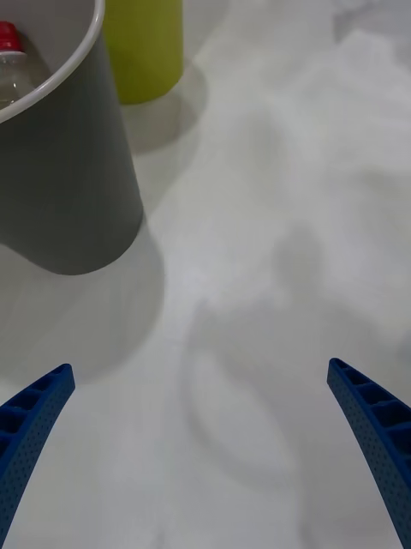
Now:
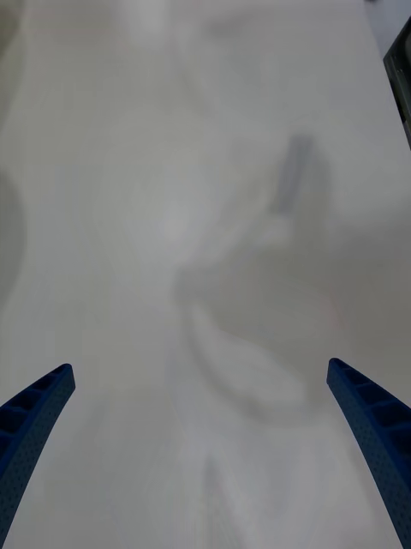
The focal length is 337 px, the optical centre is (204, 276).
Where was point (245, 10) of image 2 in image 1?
[396, 172]
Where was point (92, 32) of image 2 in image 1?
[260, 146]
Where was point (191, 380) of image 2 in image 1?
[296, 500]
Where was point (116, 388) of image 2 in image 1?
[219, 483]
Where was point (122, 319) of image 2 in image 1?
[239, 416]
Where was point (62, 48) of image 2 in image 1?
[231, 151]
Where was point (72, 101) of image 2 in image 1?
[231, 198]
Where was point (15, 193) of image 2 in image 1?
[162, 262]
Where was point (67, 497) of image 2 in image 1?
out of view
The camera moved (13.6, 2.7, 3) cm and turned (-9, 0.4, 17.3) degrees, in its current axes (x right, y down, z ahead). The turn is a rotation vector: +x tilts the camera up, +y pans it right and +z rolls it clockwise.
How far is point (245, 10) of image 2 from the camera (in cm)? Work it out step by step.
Match in image 1: (396, 172)
Lens distortion: small
With the camera's turn undone = (396, 172) rotated by (9, -0.4, -17.3) degrees = (357, 54)
Shift in x = 357 − 245 = 112 px
Pixels from centre = 357 − 204 = 153 px
Depth = (focal length × move right − pixels from centre × move ahead) ÷ shift = (337 × 13.6 − 153 × 3) ÷ 112 = (4583.2 − 459) ÷ 112 = 4124.2 ÷ 112 = 36.8 cm
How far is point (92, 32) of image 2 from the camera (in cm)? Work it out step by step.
Match in image 1: (260, 146)
Lens distortion: small
With the camera's turn undone = (260, 146) rotated by (9, -0.4, -17.3) degrees = (209, 70)
Shift in x = 209 − 92 = 117 px
Pixels from centre = 209 − 204 = 5 px
Depth = (focal length × move right − pixels from centre × move ahead) ÷ shift = (337 × 13.6 − 5 × 3) ÷ 117 = (4583.2 − 15) ÷ 117 = 4568.2 ÷ 117 = 39.0 cm
